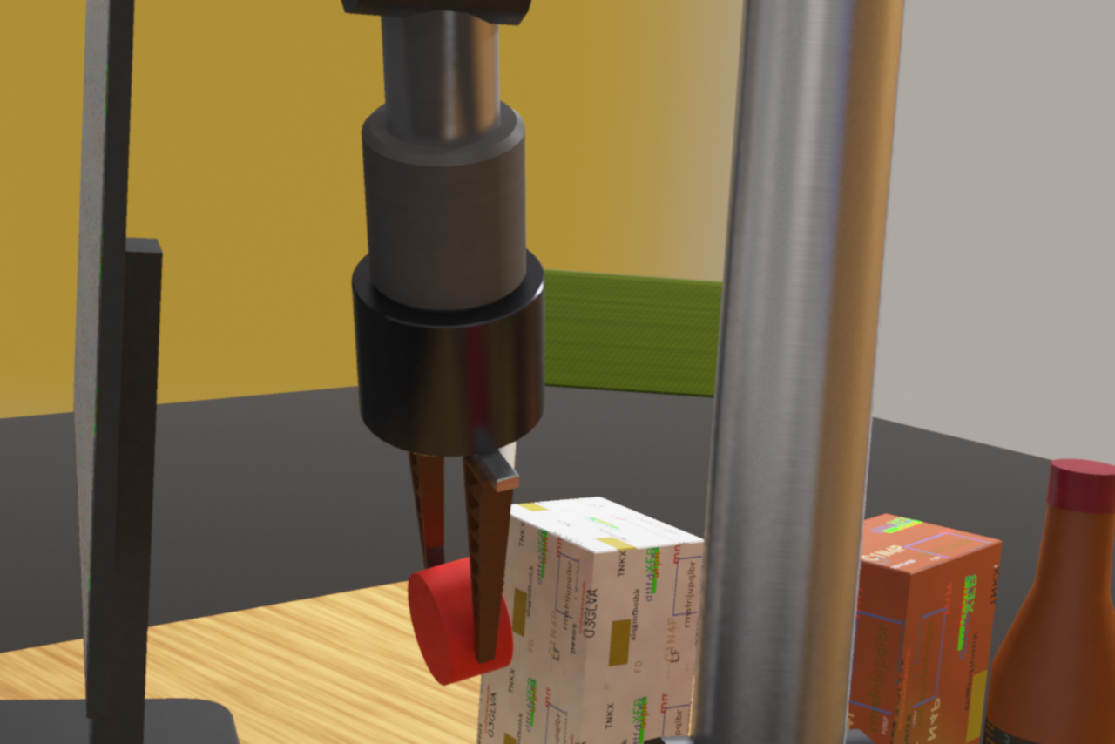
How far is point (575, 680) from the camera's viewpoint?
0.965 meters

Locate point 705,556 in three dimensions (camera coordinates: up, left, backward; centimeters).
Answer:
(-5.0, -4.0, -55.7)

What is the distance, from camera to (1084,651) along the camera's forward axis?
2.840 ft

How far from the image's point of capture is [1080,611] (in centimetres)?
86.8

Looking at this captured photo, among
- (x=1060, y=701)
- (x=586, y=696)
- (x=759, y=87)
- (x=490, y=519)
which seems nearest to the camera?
(x=759, y=87)

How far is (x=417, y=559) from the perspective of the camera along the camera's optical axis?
4481 millimetres

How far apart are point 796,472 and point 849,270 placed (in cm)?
5.4

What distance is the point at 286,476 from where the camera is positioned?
16.910 ft

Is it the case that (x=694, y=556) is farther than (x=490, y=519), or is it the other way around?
(x=694, y=556)

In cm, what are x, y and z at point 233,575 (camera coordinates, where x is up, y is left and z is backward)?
(-42.5, 67.7, -425.7)

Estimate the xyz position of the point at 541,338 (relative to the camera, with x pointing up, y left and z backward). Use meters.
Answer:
(0.013, 0.006, -0.793)

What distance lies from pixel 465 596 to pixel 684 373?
202.2 centimetres

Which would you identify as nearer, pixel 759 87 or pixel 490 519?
pixel 759 87

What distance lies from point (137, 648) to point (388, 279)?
0.326 m

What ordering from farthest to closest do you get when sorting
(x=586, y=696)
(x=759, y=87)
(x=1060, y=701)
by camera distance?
(x=586, y=696), (x=1060, y=701), (x=759, y=87)

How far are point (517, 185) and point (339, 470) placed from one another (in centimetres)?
456.4

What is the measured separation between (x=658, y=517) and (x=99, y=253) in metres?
4.333

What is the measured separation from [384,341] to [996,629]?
368.2 cm

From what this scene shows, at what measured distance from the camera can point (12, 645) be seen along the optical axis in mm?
3714

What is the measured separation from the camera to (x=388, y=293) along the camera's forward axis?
768 mm

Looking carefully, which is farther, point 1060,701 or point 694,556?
point 694,556

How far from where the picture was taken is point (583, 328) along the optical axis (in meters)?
2.858

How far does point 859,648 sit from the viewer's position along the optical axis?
923 millimetres
